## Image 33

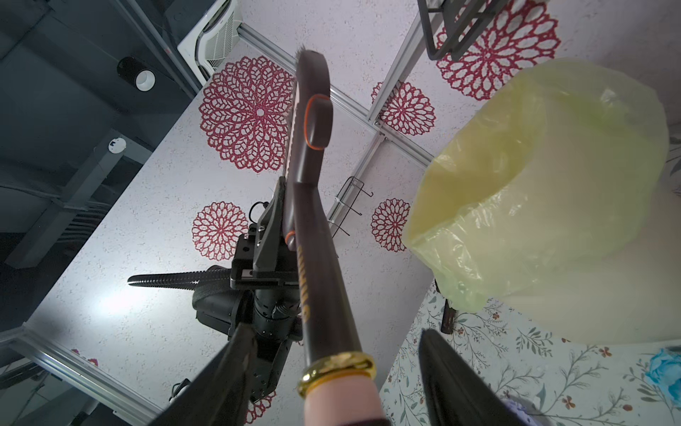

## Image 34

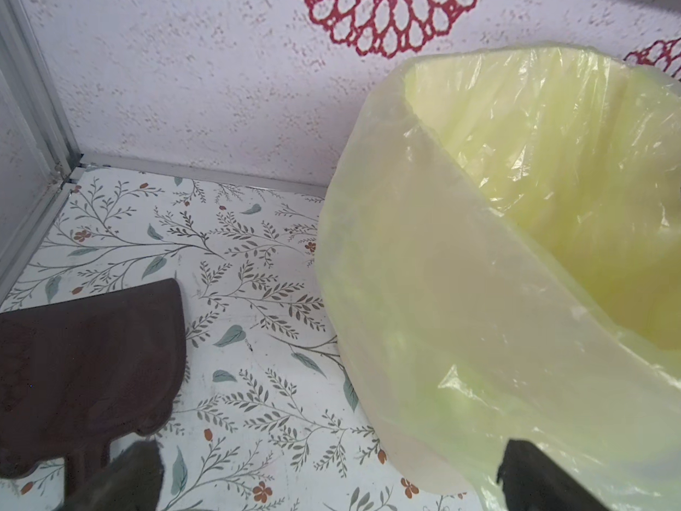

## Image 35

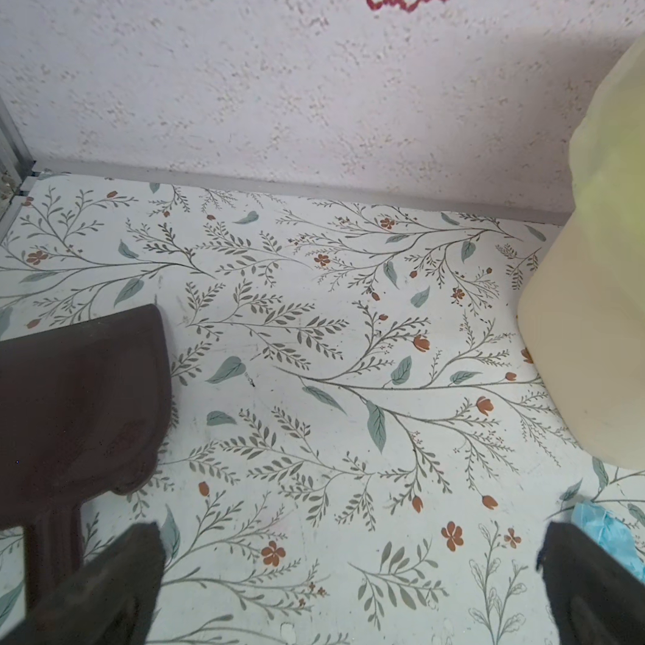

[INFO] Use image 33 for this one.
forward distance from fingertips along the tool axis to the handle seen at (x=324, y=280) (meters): 0.018
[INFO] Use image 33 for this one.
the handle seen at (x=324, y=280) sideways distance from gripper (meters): 0.005 to the left
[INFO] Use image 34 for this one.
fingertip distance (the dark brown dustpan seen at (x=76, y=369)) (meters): 0.327
